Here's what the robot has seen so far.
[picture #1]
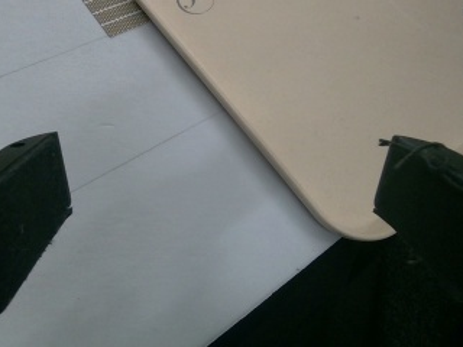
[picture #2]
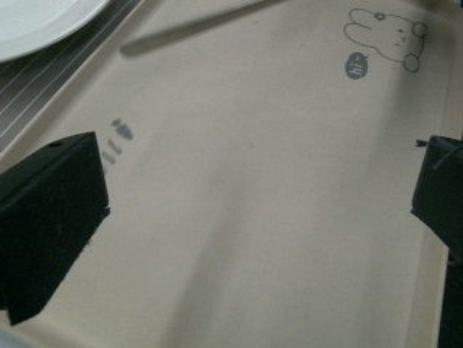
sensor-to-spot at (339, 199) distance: 20.4cm.
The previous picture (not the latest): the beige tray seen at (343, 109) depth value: 22.7cm.
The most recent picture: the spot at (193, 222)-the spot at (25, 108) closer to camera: The spot at (193, 222).
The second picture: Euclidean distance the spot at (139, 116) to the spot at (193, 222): 8.6cm.
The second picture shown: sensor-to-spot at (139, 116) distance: 22.2cm.
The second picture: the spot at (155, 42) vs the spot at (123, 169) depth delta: 4.9cm.
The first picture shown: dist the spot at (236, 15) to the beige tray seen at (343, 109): 10.8cm.
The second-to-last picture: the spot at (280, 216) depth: 18.8cm.
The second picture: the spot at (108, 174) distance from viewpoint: 20.1cm.
